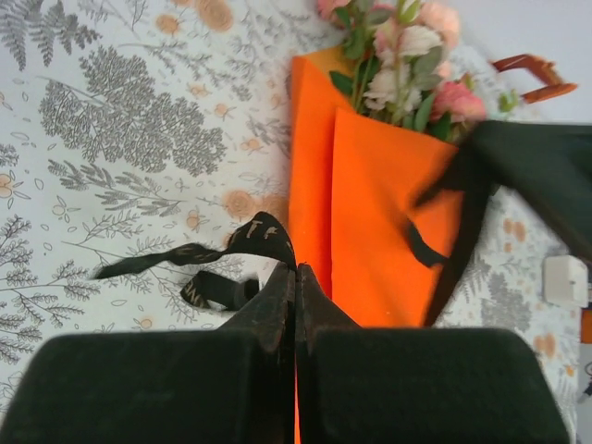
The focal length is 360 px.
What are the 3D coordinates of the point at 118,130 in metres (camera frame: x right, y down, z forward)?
(-0.152, -0.081, 0.316)

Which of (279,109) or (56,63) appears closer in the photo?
(56,63)

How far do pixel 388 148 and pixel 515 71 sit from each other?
0.46 m

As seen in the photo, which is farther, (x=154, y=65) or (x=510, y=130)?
(x=154, y=65)

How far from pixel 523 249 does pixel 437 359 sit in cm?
74.2

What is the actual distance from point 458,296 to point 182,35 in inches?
19.58

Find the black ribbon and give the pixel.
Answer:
(260,233)

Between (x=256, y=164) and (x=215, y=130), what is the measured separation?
0.175 ft

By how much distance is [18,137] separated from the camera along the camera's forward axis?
0.909 feet

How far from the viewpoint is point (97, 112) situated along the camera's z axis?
0.31m

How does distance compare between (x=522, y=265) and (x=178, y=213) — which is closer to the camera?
(x=178, y=213)

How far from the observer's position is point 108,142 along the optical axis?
0.31 metres

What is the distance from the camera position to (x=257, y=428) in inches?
1.83

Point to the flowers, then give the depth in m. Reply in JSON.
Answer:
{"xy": [400, 55], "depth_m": 0.415}

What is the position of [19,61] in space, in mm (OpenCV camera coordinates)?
(-215, -127, 283)

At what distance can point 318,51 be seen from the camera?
1.467 feet

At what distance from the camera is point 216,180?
1.176 ft

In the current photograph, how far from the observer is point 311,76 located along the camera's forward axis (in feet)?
1.28

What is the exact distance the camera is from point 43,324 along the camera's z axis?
272 mm
